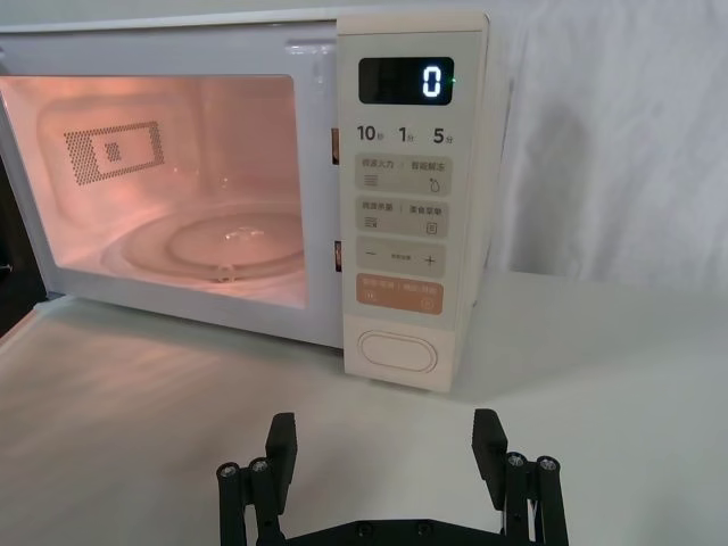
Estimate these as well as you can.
Relative to the camera, the button @ (398, 352) sits at a depth of 31.5 cm.
Measured from the camera, the spot at pixel (65, 56) is 30.2 cm away.
In camera coordinates, the white cloth backdrop @ (614, 137) has a depth of 52.4 cm.
From where the picture was taken, the spot at pixel (152, 403) is about 33.0 cm away.
Measured point to point, the spot at pixel (117, 48) and the button @ (398, 352) are 27.4 cm apart.
Along the camera's viewing axis, the spot at pixel (694, 420) is 31.5 cm out.
Of the spot at pixel (117, 48) and the spot at pixel (131, 338), the one nearer the lens is the spot at pixel (117, 48).
